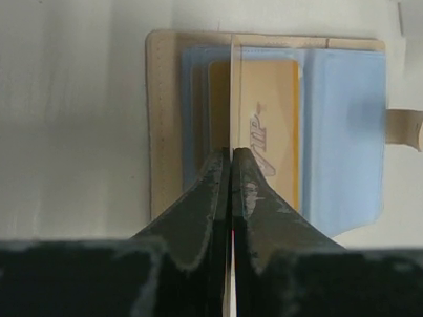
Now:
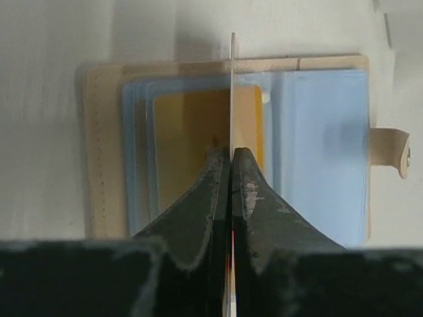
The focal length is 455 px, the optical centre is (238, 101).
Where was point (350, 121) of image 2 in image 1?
[369, 100]
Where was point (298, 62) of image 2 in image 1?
[327, 41]
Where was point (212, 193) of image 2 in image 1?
on the gripper
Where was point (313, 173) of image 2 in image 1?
[337, 147]
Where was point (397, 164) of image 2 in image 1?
[412, 141]
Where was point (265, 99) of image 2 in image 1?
[300, 73]
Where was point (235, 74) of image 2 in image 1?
[275, 48]
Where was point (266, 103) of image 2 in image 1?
[300, 77]
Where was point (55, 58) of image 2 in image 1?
[124, 21]
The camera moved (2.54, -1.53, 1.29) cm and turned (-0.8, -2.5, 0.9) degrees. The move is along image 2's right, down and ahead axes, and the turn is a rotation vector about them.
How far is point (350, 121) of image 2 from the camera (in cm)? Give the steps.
In image 1: (369, 100)
Lens distortion: small
Without the rotation = (369, 100) rotated by (0.8, 2.5, -0.9) degrees = (391, 91)
Shift in x = 391 − 350 = 41 px
Pixels from centre = 391 − 238 = 153 px
Depth = (focal length × move right − pixels from centre × move ahead) / shift = (455 × 2.54 − 153 × 1.29) / 41 = (1155.7 − 197.37) / 41 = 958.33 / 41 = 23.4 cm
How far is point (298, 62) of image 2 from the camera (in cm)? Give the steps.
In image 1: (327, 41)
Lens distortion: small
Without the rotation = (327, 41) rotated by (0.8, 2.5, -0.9) degrees = (347, 32)
Shift in x = 347 − 298 = 49 px
Pixels from centre = 347 − 238 = 109 px
Depth = (focal length × move right − pixels from centre × move ahead) / shift = (455 × 2.54 − 109 × 1.29) / 49 = (1155.7 − 140.61) / 49 = 1015.09 / 49 = 20.7 cm
